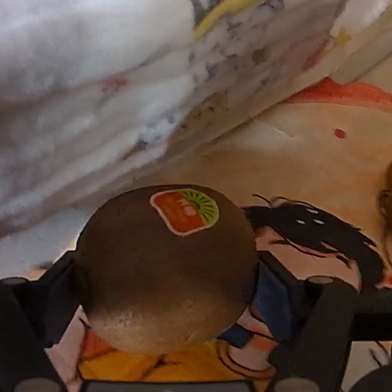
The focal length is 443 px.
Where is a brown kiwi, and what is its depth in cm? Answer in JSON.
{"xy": [167, 268], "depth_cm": 11.9}
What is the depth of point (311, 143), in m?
0.227
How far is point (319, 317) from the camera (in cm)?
8.2
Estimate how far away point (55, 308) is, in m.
0.106
